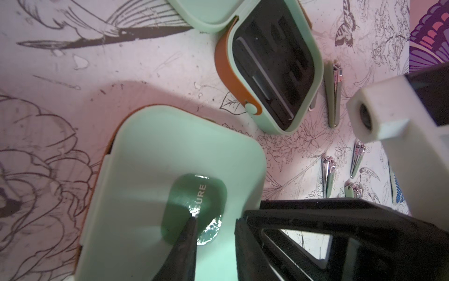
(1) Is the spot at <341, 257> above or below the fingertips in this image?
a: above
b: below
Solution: b
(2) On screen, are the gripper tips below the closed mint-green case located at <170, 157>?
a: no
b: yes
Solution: b
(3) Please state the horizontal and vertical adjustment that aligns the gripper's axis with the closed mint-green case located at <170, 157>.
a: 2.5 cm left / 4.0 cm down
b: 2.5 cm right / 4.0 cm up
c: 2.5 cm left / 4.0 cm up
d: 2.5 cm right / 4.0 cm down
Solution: c
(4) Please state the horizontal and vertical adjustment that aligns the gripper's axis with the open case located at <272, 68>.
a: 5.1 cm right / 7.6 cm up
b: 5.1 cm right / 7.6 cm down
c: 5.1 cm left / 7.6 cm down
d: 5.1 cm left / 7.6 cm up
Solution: a
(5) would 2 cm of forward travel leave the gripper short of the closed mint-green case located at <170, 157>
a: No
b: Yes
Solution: a
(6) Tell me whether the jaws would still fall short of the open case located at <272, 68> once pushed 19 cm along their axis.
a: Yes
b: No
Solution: b
